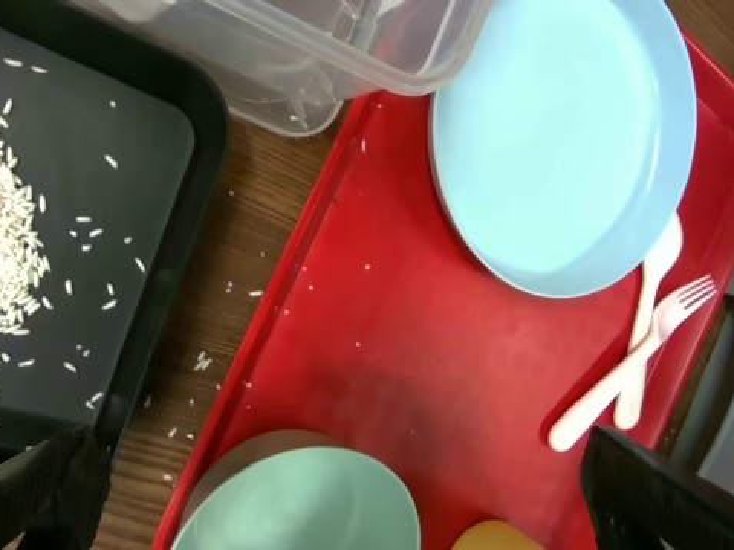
Prompt: If the camera turned toward the plate located at (563, 129) and badly overshot, from which edge of the view would the plate located at (563, 129) leave, right or left?
Response: left

Prompt: If you cut the picture in two and binned the half without the part of the plate located at (563, 129), which half, left or right, did you bin?
Response: left

